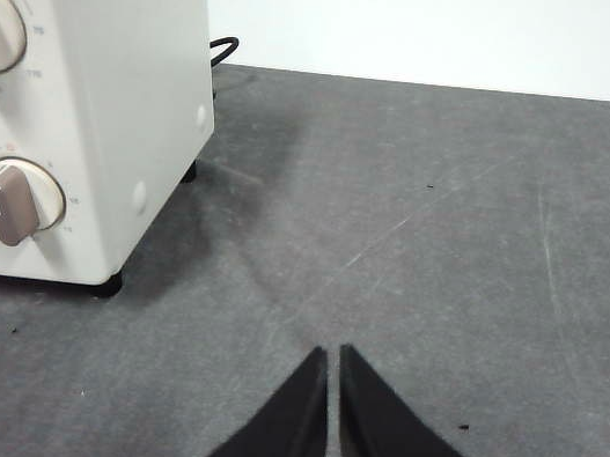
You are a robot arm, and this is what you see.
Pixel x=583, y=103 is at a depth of 66.9 centimetres.
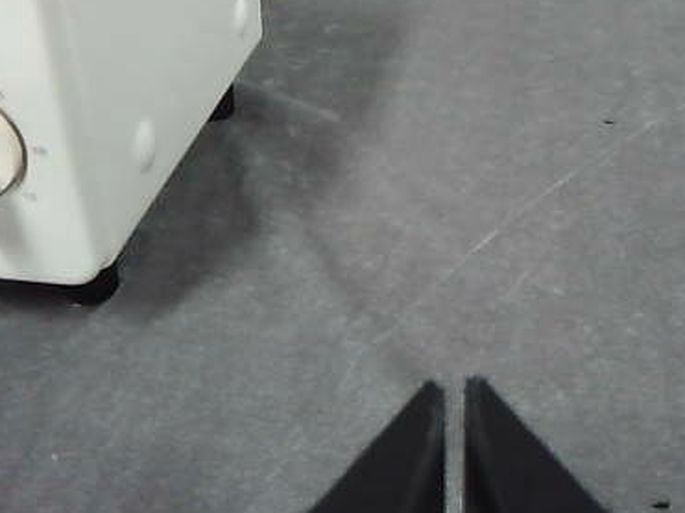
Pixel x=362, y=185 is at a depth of 38.4 centimetres.
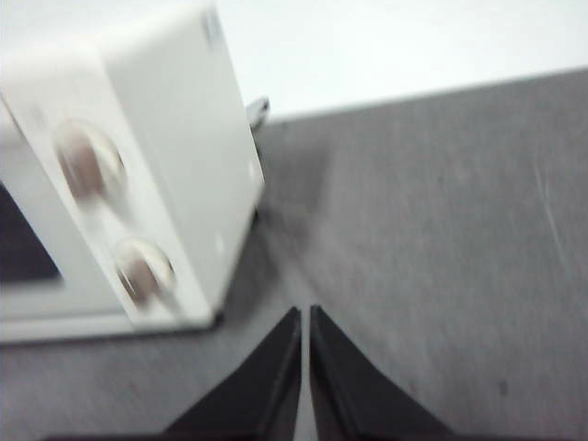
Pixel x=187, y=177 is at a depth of 28.3 centimetres.
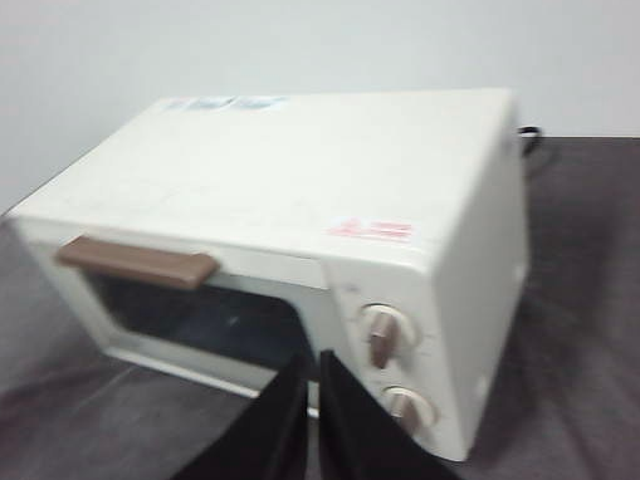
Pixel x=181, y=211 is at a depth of 39.5 centimetres.
